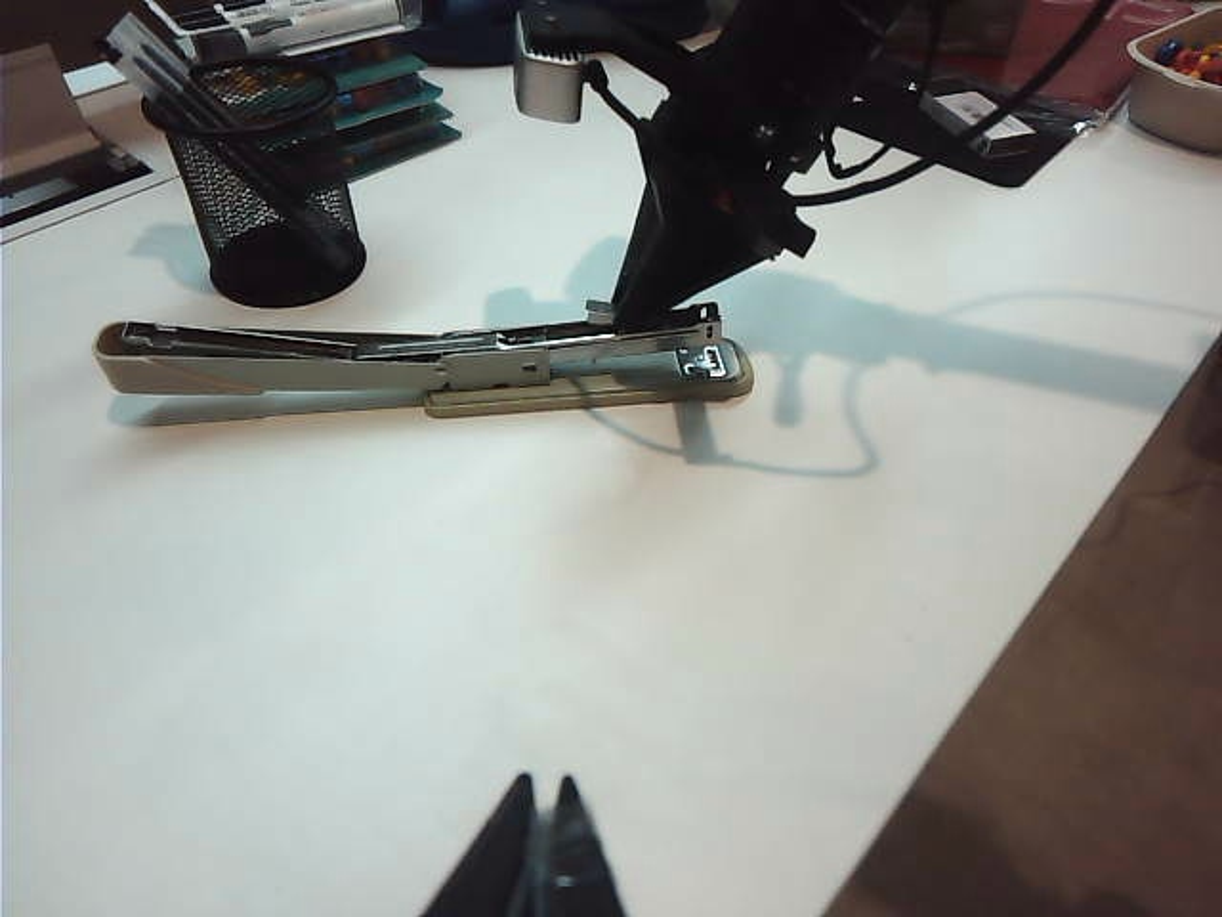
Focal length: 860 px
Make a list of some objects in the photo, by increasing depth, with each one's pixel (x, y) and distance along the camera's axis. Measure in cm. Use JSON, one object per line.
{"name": "black mesh pen holder", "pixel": [256, 151], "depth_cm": 41.5}
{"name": "beige plastic bin", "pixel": [1177, 107], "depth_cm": 60.3}

